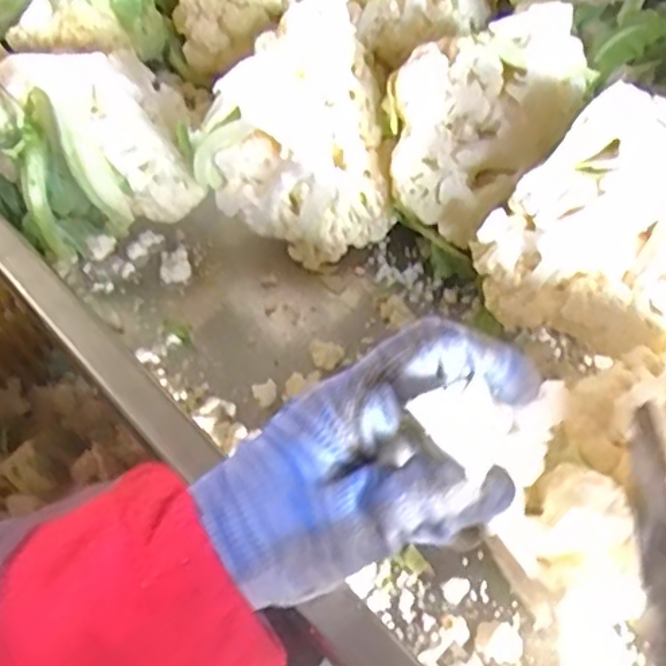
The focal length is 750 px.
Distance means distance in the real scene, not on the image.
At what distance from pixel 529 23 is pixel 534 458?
0.223m

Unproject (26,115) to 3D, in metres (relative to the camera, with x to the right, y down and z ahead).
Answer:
(-0.157, -0.111, 0.387)

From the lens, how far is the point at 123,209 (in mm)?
383

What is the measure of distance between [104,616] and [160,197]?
237 millimetres

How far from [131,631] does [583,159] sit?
10.63 inches

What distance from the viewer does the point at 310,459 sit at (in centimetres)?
24.1

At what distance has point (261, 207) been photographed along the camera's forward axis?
412 mm

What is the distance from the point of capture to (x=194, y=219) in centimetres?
45.4

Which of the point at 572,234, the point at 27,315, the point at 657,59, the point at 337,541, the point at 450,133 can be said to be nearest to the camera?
the point at 337,541

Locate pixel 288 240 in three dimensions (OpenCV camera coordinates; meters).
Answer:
(-0.025, -0.052, 0.422)

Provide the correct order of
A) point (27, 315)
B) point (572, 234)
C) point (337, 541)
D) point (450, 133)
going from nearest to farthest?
point (337, 541)
point (572, 234)
point (450, 133)
point (27, 315)

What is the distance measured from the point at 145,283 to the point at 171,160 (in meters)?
0.072

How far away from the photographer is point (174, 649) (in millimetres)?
223

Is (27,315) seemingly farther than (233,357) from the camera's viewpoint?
Yes

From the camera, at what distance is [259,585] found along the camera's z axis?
237 millimetres

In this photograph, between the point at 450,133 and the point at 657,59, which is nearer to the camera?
the point at 450,133

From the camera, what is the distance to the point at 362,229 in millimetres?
419

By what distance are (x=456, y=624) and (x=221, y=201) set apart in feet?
0.808

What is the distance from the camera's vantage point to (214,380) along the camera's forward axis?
0.391 meters

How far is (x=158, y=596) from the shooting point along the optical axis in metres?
0.222

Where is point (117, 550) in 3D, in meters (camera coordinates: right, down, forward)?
(-0.064, 0.065, 0.224)

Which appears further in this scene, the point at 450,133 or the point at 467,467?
the point at 450,133

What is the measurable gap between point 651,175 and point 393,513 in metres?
0.205
